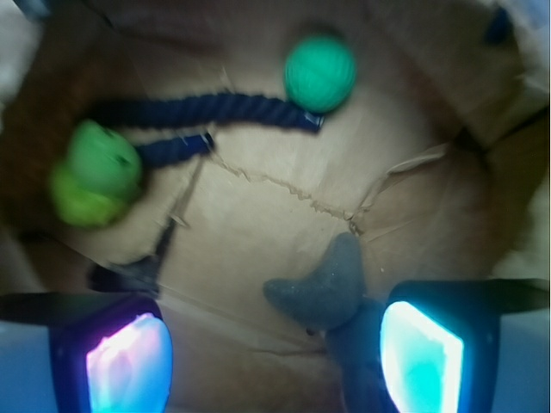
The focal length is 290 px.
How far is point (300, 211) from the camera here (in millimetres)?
181

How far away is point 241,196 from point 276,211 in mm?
24

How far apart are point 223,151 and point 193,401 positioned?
17.4cm

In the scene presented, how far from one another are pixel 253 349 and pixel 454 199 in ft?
0.529

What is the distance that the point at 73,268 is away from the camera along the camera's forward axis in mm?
187

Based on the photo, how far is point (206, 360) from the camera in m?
0.190

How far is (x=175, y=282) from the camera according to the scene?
18.6 cm

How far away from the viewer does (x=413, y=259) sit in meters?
0.178

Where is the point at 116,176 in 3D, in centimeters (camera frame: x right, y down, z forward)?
(-7.6, -1.8, 14.7)

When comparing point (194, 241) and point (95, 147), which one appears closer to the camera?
point (95, 147)

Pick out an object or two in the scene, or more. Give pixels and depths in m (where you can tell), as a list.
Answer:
- yellow-green plush (95, 172): 0.142 m
- gray animal (324, 288)
- rope (207, 111)
- green ball (320, 72): 0.151 m

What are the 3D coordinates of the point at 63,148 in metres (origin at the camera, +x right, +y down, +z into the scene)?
(-0.128, -0.040, 0.176)

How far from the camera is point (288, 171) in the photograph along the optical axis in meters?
0.181

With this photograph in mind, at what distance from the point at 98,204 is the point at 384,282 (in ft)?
0.582

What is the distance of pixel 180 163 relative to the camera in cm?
18.0

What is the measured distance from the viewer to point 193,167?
18.1 centimetres
